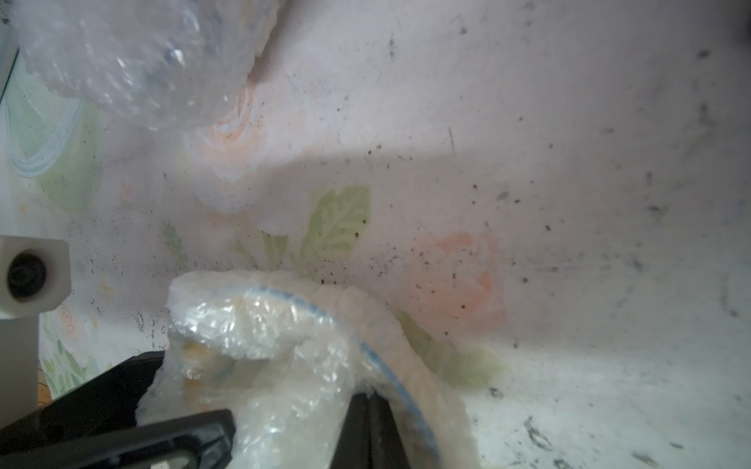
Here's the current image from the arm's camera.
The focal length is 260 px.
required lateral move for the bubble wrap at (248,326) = Left
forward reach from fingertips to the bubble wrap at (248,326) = 2.1 cm
